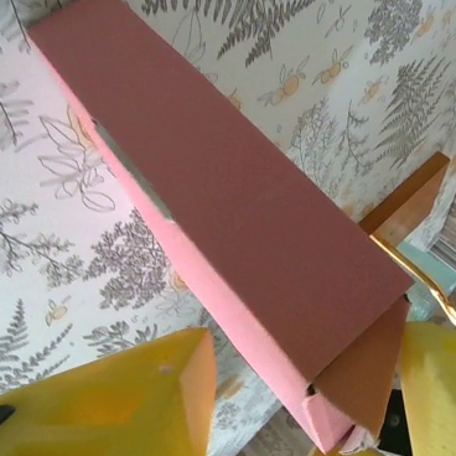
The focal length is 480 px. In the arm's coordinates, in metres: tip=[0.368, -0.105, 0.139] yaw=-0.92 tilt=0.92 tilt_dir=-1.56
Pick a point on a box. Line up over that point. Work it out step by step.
Box: pixel (222, 197)
Spot straight below the gripper: (10, 62)
Gap right in the image ~ 0.008 m
Gap up in the image ~ 0.011 m, ignoring height (the point only appears below the landing spot because of the viewpoint)
Image right, in the arm's axes = (cos(yaw), sin(yaw)) = (cos(-0.92), sin(-0.92)) = (0.606, -0.796)
Image up, in the arm's axes = (-sin(yaw), cos(yaw)) = (0.796, 0.606)
Move = gap right * image right + gap up * image up = 0.008 * (0.606, -0.796) + 0.011 * (0.796, 0.606) = (0.014, 0.000) m
Goal = tip + move = (0.368, -0.105) + (0.014, 0.000) = (0.382, -0.105) m
Length of the move = sqrt(0.014**2 + 0.000**2) = 0.014 m
Lined up before moving (within 0.02 m)? 0.014 < 0.02, so yes
